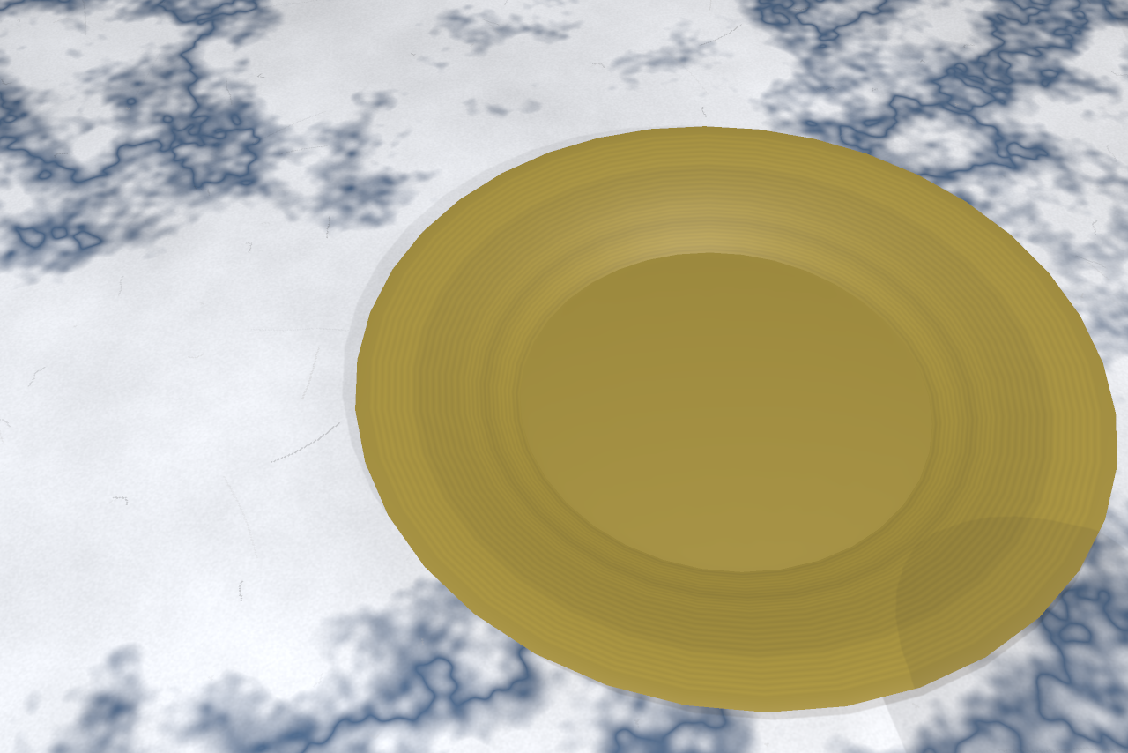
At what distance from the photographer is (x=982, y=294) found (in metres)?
0.308

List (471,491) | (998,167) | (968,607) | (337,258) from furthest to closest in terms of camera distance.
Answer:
1. (998,167)
2. (337,258)
3. (471,491)
4. (968,607)

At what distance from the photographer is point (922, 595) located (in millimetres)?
252

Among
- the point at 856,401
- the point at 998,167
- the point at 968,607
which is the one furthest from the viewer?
the point at 998,167

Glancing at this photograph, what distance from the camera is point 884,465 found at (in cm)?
28.4

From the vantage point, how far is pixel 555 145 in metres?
0.365

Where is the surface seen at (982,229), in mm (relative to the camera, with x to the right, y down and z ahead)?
(109, -38, 318)

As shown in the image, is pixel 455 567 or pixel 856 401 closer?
pixel 455 567

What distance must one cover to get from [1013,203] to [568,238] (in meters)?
0.131

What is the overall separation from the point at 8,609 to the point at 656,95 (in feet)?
0.772

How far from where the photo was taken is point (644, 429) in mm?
291

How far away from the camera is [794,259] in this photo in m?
0.327

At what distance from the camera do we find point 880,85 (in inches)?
15.13

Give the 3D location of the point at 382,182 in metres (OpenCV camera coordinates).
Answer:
(-0.053, -0.057, 0.355)

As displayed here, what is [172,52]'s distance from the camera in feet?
1.301

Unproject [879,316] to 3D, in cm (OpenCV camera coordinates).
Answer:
(8.2, -1.6, 31.4)

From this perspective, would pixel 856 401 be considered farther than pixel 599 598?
Yes

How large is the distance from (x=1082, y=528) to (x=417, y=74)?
0.793ft

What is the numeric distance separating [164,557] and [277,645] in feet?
0.118

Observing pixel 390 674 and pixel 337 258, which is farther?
pixel 337 258

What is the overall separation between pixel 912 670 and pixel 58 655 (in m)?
0.176

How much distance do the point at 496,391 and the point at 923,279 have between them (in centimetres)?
11.5

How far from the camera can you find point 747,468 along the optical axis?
0.283 meters
